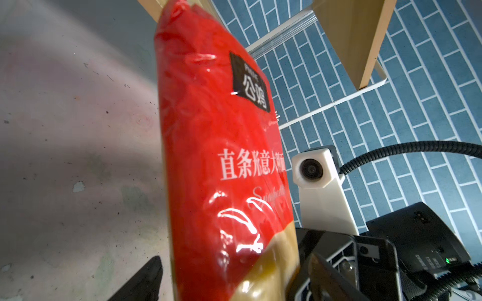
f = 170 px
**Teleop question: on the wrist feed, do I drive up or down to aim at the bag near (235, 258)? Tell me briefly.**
Looks like up.

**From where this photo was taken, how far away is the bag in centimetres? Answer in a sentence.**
The depth is 6.8 cm.

